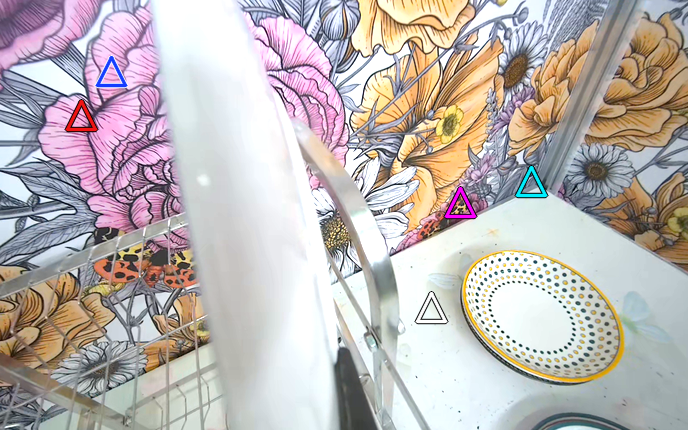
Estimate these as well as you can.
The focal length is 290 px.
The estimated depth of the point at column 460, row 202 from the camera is 67 centimetres.
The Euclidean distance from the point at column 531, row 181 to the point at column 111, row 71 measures 88 centimetres.
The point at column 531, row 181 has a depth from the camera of 77 centimetres.
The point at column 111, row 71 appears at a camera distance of 26 centimetres.
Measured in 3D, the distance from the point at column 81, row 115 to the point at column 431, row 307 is 56 centimetres.
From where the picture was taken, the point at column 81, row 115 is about 27 centimetres away.
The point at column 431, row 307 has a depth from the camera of 54 centimetres.
